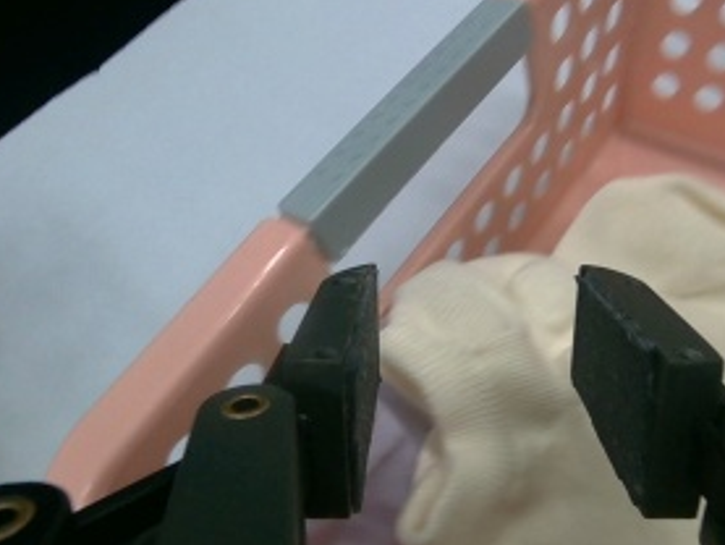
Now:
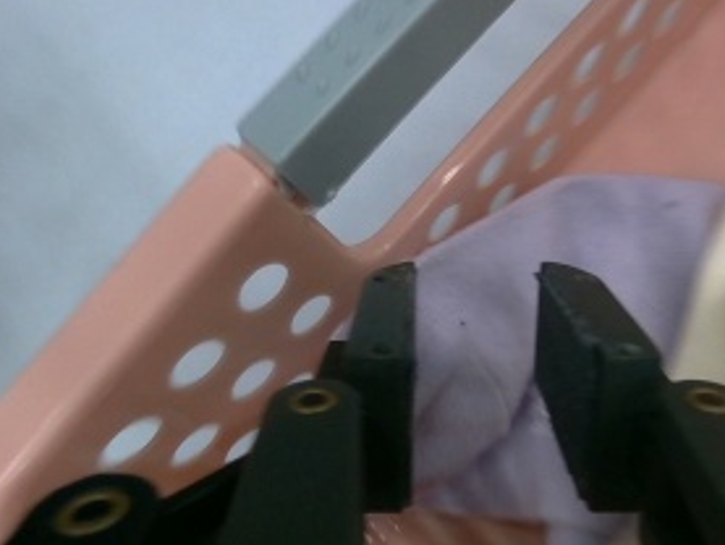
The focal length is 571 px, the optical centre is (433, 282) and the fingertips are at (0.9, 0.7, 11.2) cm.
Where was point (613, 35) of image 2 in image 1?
[528, 160]
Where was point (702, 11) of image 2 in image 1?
[590, 154]
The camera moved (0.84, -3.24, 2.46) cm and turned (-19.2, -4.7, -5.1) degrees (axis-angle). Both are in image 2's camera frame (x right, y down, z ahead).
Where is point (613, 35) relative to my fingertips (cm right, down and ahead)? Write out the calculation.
In image 1: (528, 160)
Lens distortion: small
Corrected for the turn = (528, 160) rotated by (19.2, 4.7, 5.1) degrees = (616, -56)
Disparity in y = -56 - 35 = -91 px
Pixels from centre = -56 - 282 = -338 px
Depth = (focal length * move down - pixels from centre * move ahead) / disparity = (571 * (-3.24) - (-338) * 2.46) / (-91) = (-1850.04 - (-831.48)) / (-91) = -1018.56 / (-91) = 11.2 cm
Right of the camera = (x - centre x) * depth / focal length = (613 - 433) * 11.2 / 571 = 3.5 cm
Down from the camera = (y - centre y) * depth / focal length = (35 - 282) * 11.2 / 571 = -4.8 cm
From the fingertips = (right, down, depth) - fingertips = (3.5, -4.8, 11.2) - (0.9, 0.7, 11.2) = (2.6, -5.5, 0.0) cm
Is that point where the fingertips would close? no
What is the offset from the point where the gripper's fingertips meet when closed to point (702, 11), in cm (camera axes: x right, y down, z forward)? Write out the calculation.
In image 1: (590, 154)
Lens distortion: small
Corrected for the turn = (590, 154) rotated by (19.2, 4.7, 5.1) degrees = (692, -59)
Disparity in y = -59 - 11 = -70 px
Pixels from centre = -59 - 282 = -341 px
Depth = (focal length * move down - pixels from centre * move ahead) / disparity = (571 * (-3.24) - (-341) * 2.46) / (-70) = (-1850.04 - (-838.86)) / (-70) = -1011.18 / (-70) = 14.4 cm
Right of the camera = (x - centre x) * depth / focal length = (702 - 433) * 14.4 / 571 = 6.8 cm
Down from the camera = (y - centre y) * depth / focal length = (11 - 282) * 14.4 / 571 = -6.8 cm
From the fingertips = (right, down, depth) - fingertips = (6.8, -6.8, 14.4) - (0.9, 0.7, 11.2) = (5.9, -7.5, 3.2) cm
Is that point where the fingertips would close? no
